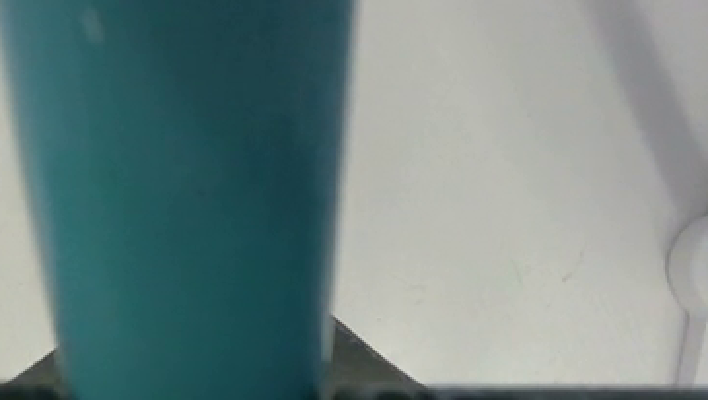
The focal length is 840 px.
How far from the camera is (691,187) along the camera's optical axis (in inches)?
18.43

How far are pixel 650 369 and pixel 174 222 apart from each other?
444 mm

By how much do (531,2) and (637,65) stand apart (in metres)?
0.06

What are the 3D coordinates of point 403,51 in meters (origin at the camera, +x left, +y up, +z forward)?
(-0.026, 0.082, 0.469)

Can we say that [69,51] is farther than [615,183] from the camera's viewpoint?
No

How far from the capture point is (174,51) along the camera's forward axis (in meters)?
0.05

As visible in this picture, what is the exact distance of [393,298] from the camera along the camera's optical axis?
18.02 inches

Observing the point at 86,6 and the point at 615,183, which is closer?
the point at 86,6

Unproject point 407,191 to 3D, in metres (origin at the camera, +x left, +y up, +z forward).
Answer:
(-0.027, 0.005, 0.463)

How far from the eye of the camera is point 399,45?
0.47 m

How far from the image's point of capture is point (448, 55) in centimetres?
47.0

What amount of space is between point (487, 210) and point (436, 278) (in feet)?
0.15

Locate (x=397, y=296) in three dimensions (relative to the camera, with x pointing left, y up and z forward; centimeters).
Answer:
(-2.1, -5.0, 45.8)

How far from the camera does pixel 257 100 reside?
52 mm

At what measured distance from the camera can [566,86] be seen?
1.544 feet

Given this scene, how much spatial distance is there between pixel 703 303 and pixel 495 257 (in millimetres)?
99

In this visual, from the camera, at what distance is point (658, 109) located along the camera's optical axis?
471 millimetres

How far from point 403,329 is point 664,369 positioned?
131 millimetres

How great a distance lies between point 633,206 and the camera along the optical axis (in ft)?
1.53

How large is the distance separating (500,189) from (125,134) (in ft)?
1.39
